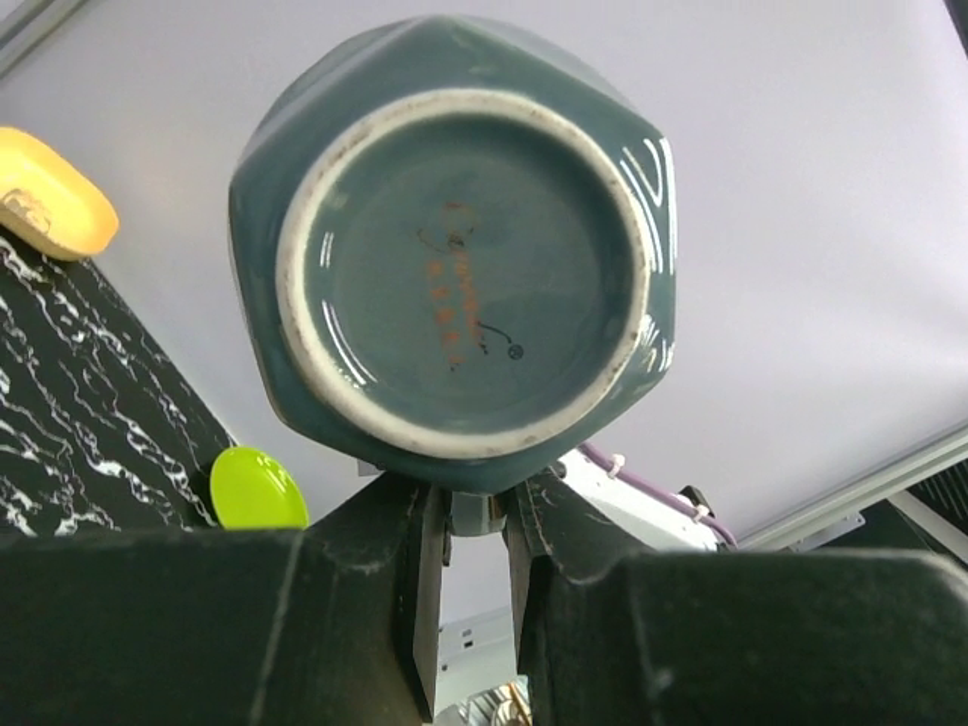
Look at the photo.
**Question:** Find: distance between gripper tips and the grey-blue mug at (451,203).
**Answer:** I estimate 80 mm.

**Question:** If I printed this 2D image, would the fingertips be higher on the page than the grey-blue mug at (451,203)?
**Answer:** No.

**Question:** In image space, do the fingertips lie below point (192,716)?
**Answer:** No.

